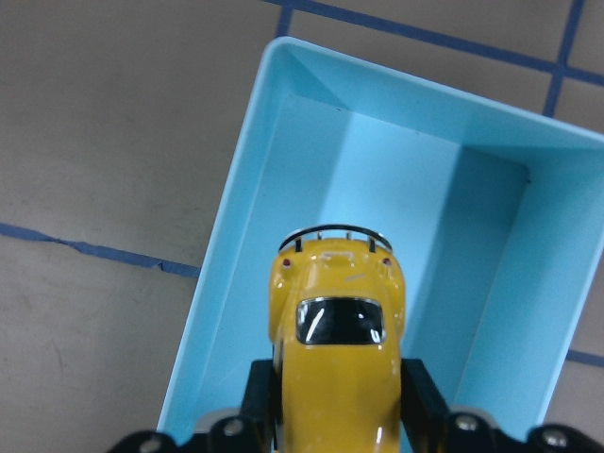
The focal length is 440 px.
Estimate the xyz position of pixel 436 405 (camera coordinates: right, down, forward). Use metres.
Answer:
(0.037, 0.052, 0.124)

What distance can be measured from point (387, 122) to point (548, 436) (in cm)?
29.4

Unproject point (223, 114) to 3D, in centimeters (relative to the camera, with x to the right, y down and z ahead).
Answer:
(-7.0, -9.1, 36.3)

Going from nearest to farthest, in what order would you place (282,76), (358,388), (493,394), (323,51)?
(358,388), (323,51), (282,76), (493,394)

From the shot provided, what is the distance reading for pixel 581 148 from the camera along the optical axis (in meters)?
0.294

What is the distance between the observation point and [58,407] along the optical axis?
0.385 metres

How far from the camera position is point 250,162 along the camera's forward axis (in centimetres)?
30.9

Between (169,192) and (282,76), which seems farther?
(169,192)

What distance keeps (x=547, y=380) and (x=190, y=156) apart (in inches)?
12.38

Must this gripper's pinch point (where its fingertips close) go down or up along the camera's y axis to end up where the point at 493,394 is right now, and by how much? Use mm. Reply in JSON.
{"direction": "down", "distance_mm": 73}

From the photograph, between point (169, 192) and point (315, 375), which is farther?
point (169, 192)

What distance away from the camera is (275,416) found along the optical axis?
137mm

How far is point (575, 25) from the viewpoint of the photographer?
36.0 centimetres

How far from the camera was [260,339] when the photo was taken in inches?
14.75

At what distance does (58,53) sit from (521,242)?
1.353 feet

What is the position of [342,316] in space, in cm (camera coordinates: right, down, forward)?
(1.1, 2.9, 13.5)

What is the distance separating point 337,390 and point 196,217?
0.874ft

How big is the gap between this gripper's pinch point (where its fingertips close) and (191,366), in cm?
18.7

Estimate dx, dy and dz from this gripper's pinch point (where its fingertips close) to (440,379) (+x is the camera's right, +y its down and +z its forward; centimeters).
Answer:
(10.5, 7.7, 22.3)

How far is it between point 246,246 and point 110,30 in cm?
21.0

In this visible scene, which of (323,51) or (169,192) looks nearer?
(323,51)

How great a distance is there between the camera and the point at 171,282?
375 millimetres

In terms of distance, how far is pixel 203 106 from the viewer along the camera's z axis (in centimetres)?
36.3

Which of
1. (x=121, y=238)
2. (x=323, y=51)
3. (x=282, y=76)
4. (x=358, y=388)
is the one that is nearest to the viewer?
(x=358, y=388)

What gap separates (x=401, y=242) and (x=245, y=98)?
17.8 centimetres

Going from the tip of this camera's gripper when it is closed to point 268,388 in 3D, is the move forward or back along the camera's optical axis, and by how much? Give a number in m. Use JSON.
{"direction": "back", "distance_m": 0.023}

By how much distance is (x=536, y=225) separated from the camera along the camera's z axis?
0.345 metres
